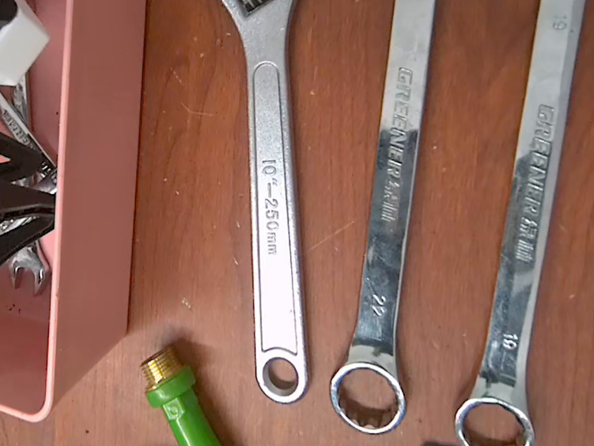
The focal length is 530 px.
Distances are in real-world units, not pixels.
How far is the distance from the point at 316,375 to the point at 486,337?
0.08 metres

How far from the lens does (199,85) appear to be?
277 millimetres

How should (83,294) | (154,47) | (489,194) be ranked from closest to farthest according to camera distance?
(83,294) < (489,194) < (154,47)

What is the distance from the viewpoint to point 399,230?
0.25 metres

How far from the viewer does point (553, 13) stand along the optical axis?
0.24 metres

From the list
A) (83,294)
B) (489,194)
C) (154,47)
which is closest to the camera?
(83,294)

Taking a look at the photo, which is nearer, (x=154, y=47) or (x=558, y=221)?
(x=558, y=221)

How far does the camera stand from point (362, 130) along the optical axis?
0.26 meters

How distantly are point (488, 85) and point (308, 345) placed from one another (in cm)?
13.7

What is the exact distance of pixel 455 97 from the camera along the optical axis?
25.3cm

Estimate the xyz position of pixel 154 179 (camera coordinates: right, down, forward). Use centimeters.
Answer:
(-8.0, -2.3, 28.7)

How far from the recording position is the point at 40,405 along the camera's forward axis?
222mm

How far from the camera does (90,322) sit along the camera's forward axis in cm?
24.5

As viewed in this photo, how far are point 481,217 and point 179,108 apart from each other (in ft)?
0.50

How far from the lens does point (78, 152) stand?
216 mm

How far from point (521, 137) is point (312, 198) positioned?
89 mm

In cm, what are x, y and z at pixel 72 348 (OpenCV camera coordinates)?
(-10.2, 5.3, 22.9)

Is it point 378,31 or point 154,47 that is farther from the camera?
point 154,47

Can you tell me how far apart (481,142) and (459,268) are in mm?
52

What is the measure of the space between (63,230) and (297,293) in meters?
0.12

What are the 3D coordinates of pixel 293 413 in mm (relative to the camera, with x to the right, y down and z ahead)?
(-6, 88, 281)

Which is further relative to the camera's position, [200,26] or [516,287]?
[200,26]

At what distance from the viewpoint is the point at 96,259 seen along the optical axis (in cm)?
24.5
